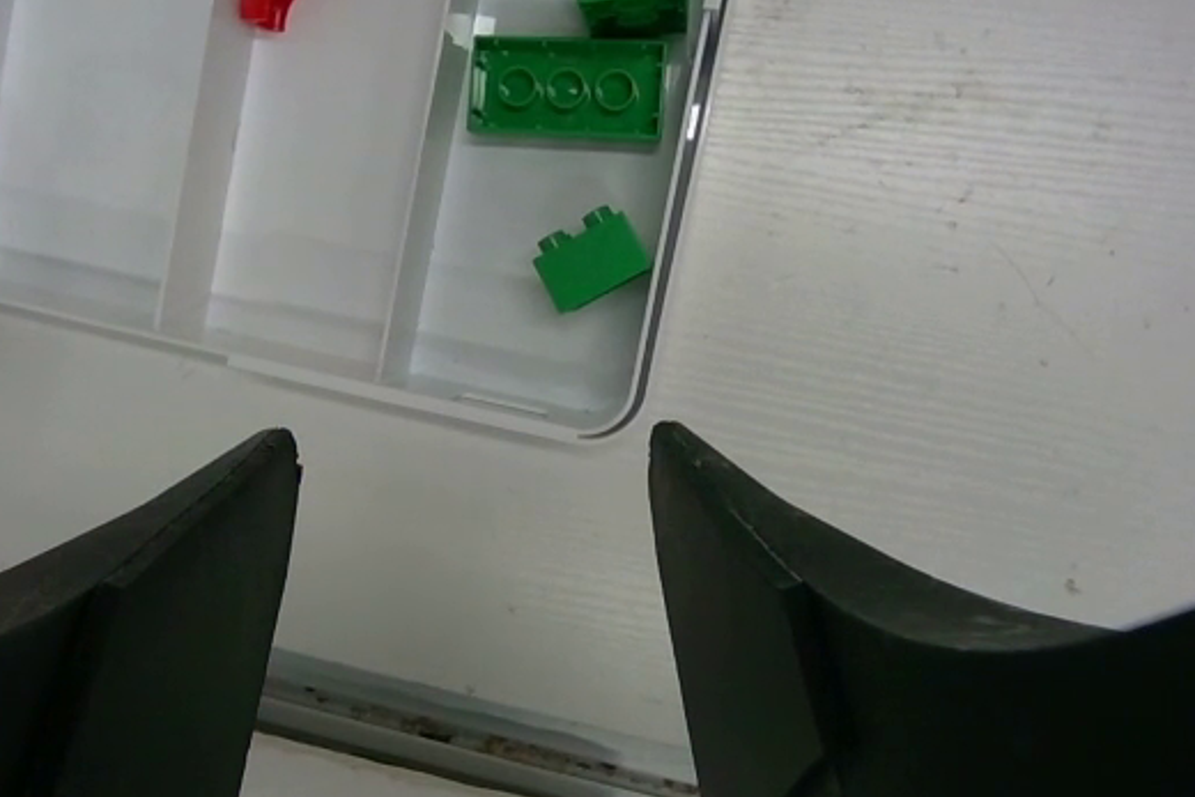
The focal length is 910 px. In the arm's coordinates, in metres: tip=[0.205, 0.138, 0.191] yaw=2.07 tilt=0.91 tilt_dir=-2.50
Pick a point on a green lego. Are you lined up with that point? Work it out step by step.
Green lego: pixel (582, 265)
Where the gripper would land if lowered straight down: (575, 396)
Offset right in the picture ≈ 0.007 m
Offset up in the picture ≈ 0.042 m
Picture right, in the arm's axes = (cos(yaw), sin(yaw)) = (cos(2.07), sin(2.07)) = (-0.479, 0.878)
Picture up, in the arm's axes = (-sin(yaw), cos(yaw)) = (-0.878, -0.479)
Move = offset right × picture right + offset up × picture up = 0.007 × (-0.479, 0.878) + 0.042 × (-0.878, -0.479) = (-0.040, -0.014) m
Goal = tip + move = (0.205, 0.138) + (-0.040, -0.014) = (0.165, 0.124) m
Distance to move = √((-0.040)² + (-0.014)²) = 0.042 m
Lined up (within 0.02 m)? 0.042 ≥ 0.02, so no
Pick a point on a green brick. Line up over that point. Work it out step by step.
Green brick: pixel (577, 90)
Where the gripper would land if lowered straight down: (575, 396)
Offset right in the picture ≈ 0.004 m
Offset up in the picture ≈ 0.101 m
Picture right, in the arm's axes = (cos(yaw), sin(yaw)) = (cos(2.07), sin(2.07)) = (-0.479, 0.878)
Picture up, in the arm's axes = (-sin(yaw), cos(yaw)) = (-0.878, -0.479)
Move = offset right × picture right + offset up × picture up = 0.004 × (-0.479, 0.878) + 0.101 × (-0.878, -0.479) = (-0.091, -0.045) m
Goal = tip + move = (0.205, 0.138) + (-0.091, -0.045) = (0.114, 0.093) m
Distance to move = √((-0.091)² + (-0.045)²) = 0.102 m
Already lined up (within 0.02 m)? 0.102 ≥ 0.02, so no
